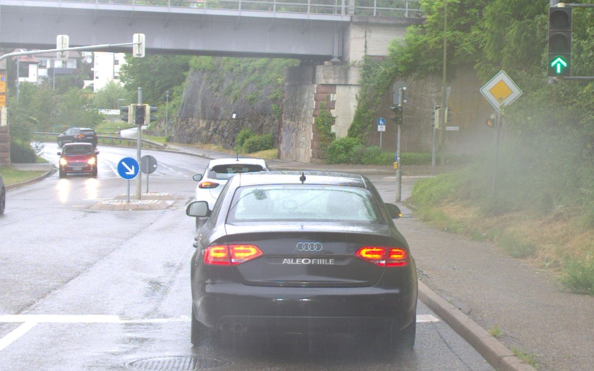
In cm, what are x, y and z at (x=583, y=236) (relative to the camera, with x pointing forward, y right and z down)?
(1990, 415, 73)

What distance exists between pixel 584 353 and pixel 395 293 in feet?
5.15

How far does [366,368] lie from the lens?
9734 millimetres

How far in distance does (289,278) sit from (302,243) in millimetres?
269

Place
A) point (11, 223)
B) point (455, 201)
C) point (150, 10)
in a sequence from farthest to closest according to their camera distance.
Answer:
point (150, 10) → point (455, 201) → point (11, 223)

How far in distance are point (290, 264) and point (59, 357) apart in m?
2.00

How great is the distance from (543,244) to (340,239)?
11.1m

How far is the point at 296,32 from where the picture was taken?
75.8 m

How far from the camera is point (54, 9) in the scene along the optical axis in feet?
238

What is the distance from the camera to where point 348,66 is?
2966 inches

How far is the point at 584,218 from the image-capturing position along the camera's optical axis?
21.5 meters

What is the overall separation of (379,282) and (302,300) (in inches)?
22.1

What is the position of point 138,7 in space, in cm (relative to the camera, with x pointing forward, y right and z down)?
(7230, -841, -935)

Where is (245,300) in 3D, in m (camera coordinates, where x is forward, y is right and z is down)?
(9.70, -0.37, 0.81)

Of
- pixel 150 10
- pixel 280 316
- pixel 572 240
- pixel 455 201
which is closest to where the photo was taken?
pixel 280 316

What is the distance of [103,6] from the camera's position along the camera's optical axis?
71975 millimetres

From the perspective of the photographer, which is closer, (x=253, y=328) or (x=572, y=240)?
(x=253, y=328)

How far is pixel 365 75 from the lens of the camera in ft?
248

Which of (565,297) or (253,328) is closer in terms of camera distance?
(253,328)

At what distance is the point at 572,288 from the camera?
15.2 meters

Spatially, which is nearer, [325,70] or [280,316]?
[280,316]

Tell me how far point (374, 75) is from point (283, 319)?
66550 millimetres

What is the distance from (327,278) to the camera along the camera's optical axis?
9679 mm
